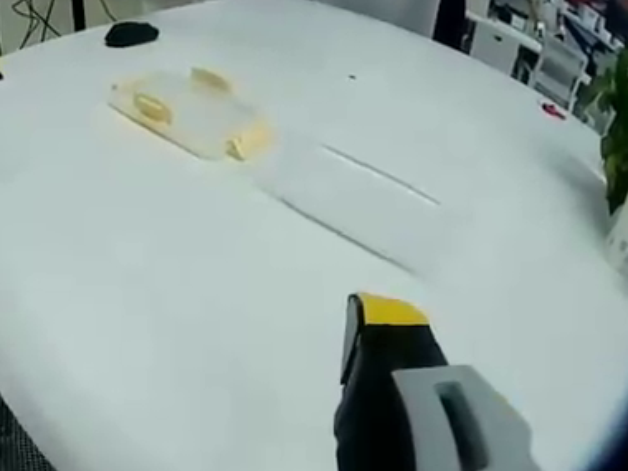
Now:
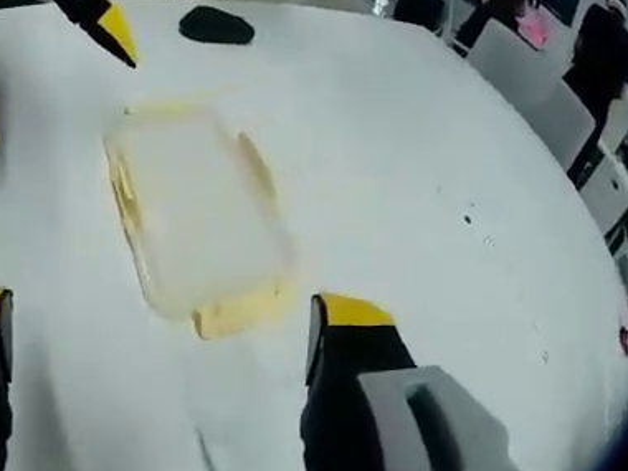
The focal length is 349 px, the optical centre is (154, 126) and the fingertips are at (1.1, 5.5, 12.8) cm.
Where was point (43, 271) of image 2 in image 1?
[110, 183]
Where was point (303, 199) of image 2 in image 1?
[247, 90]
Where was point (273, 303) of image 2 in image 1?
[266, 132]
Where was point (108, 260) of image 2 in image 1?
[152, 152]
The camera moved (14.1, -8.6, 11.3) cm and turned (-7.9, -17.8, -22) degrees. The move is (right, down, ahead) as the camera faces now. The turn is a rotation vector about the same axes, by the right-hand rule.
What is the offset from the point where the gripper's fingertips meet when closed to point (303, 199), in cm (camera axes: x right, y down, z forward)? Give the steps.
Match in image 1: (247, 90)
Lens distortion: significant, but it mostly cancels in the depth
Corrected for the turn = (247, 90) rotated by (7.9, 17.8, 22) degrees = (397, 99)
Shift in y = 99 - 199 = -100 px
Pixels from centre = 99 - 126 = -27 px
Depth = (focal length * move down - pixels from centre * move ahead) / shift = (349 * (-8.6) - (-27) * 11.3) / (-100) = (-3001.4 - (-305.1)) / (-100) = -2696.3 / (-100) = 27.0 cm
Right of the camera: about 12.5 cm
Down from the camera: about 6.1 cm
From the fingertips = (right, down, depth) - fingertips = (12.5, 6.1, 27.0) - (1.1, 5.5, 12.8) = (11.4, 0.6, 14.2) cm
Would the fingertips close on that exact spot? no
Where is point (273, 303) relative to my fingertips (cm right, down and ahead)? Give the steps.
Match in image 1: (266, 132)
Lens distortion: too large to triangulate
Estimated depth: about 19.3 cm
Right of the camera: about 7.6 cm
Down from the camera: about 11.3 cm
From the fingertips = (right, down, depth) - fingertips = (7.6, 11.3, 19.3) - (1.1, 5.5, 12.8) = (6.5, 5.8, 6.5) cm
Would the fingertips close on that exact spot? no
